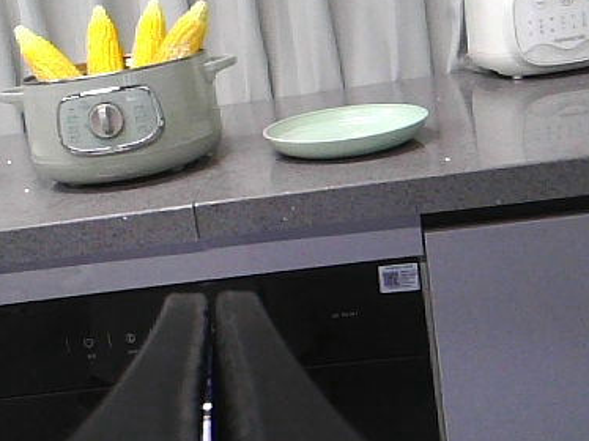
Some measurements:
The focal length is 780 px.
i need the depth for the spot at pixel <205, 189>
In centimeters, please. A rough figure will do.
86cm
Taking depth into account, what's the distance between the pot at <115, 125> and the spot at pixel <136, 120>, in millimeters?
24mm
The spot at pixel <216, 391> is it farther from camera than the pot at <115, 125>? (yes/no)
No
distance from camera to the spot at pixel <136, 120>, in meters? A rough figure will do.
0.87m
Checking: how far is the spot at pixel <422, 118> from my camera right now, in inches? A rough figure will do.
36in
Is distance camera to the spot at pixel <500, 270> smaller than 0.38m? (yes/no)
No
